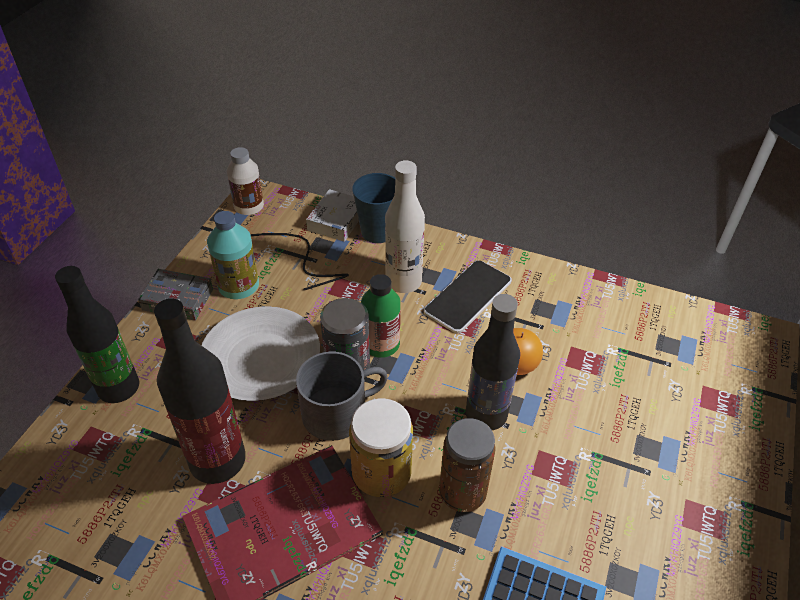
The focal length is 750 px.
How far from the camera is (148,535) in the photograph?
3.069 feet

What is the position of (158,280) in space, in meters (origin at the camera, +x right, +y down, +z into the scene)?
(-0.384, -0.031, 1.195)

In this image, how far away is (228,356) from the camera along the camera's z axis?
112.2cm

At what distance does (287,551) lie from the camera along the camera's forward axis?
0.914m

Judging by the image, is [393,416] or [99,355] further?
[99,355]

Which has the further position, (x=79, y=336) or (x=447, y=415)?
(x=447, y=415)

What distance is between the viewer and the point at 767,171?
251.3cm

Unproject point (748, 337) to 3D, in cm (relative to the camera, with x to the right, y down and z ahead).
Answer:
(53.9, 5.8, 116.3)

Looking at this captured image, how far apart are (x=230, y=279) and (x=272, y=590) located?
48.7 cm

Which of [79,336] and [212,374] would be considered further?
[79,336]

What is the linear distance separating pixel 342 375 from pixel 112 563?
374 mm

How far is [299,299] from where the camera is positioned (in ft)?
3.961

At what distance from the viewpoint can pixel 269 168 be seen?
2.497m

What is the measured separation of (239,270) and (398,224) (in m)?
0.259

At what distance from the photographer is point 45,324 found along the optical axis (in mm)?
2028

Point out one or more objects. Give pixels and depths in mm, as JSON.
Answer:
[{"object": "bottle", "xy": [197, 400], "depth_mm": 850}]

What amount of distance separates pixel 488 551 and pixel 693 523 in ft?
0.873

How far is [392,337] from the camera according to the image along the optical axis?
3.618 feet
